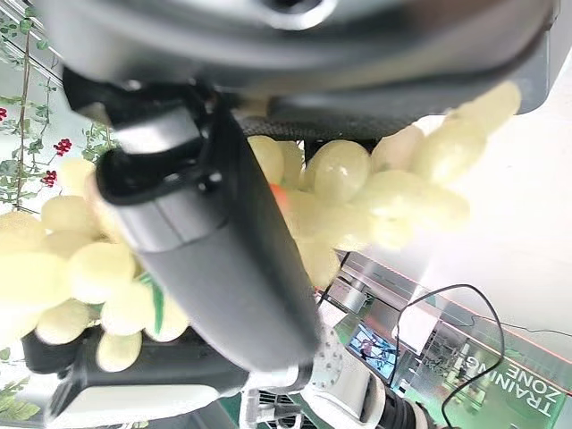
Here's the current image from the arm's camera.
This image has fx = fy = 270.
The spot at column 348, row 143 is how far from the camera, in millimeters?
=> 97
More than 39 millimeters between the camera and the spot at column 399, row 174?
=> Yes.
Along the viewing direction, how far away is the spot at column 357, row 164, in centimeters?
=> 9.7
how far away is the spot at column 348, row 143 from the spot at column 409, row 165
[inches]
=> 1.0
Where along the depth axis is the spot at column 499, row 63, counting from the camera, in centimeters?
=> 4.9
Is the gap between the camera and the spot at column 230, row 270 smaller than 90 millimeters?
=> Yes.
